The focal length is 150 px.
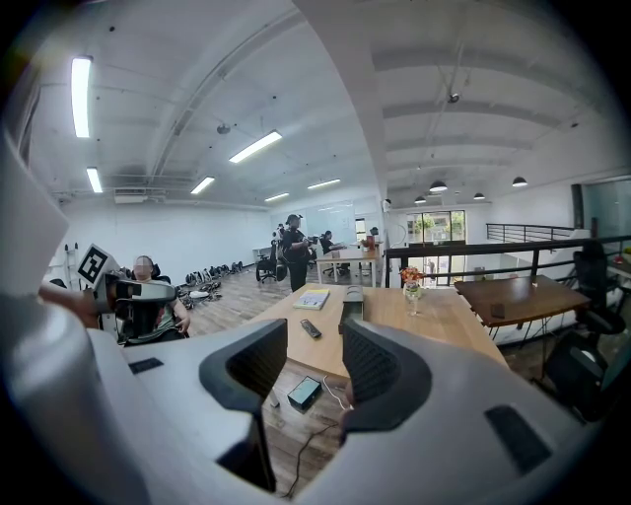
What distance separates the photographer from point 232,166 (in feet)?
12.680

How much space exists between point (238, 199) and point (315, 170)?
3287 mm

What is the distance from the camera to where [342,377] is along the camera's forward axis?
394 millimetres

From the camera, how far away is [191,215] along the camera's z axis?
168.67 inches

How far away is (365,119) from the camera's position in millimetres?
988

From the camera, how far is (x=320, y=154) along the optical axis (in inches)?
161.22

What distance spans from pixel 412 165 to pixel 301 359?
5972mm

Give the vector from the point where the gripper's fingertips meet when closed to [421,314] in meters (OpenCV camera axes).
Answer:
(0.555, 0.287, 0.539)

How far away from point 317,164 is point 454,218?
5.984m

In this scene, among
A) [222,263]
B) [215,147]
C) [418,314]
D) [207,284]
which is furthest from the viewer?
[222,263]

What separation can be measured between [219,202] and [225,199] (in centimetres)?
28.2

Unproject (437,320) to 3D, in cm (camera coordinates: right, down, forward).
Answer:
(58.7, 34.5, 56.5)

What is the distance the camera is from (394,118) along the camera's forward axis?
2.363m

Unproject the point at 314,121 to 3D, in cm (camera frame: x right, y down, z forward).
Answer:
(-4.7, -272.4, 262.2)

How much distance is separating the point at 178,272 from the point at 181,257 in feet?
1.612

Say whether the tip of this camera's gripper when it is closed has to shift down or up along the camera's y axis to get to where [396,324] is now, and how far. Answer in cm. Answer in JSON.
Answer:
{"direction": "down", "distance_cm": 30.8}

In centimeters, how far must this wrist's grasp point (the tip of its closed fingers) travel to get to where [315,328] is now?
64.1

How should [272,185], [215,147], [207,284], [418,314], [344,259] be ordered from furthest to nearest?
[272,185]
[207,284]
[215,147]
[344,259]
[418,314]

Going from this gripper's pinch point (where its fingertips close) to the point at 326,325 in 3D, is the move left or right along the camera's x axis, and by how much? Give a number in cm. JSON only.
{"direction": "right", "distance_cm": 6.0}

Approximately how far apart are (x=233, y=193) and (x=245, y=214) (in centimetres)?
110.2

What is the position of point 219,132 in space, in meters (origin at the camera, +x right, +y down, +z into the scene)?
(-1.352, -1.626, 1.544)

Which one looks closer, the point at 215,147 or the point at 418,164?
the point at 215,147

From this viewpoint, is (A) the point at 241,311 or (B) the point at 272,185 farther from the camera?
(B) the point at 272,185

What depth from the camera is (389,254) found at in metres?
1.172

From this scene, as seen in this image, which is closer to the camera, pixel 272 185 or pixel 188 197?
pixel 188 197

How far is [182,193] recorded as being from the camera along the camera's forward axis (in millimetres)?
3737

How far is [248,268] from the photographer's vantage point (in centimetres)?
584.5
